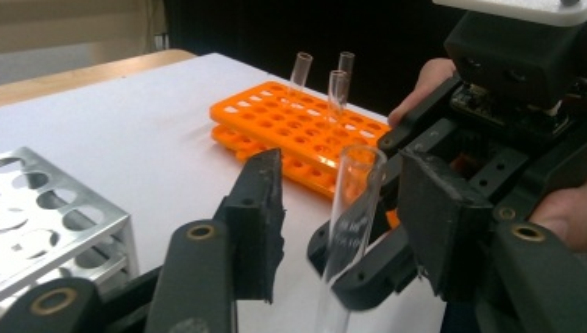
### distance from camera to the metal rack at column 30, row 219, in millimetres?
178 millimetres from the camera.

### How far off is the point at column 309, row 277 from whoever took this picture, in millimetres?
The depth is 264 millimetres.

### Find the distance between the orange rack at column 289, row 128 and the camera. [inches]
Estimated at 13.9 inches.

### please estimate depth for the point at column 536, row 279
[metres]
Somewhere near 0.056 metres.

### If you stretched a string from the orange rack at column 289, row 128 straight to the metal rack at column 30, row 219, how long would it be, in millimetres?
I'd say 228 millimetres.

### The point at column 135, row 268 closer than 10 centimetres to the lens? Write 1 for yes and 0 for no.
0

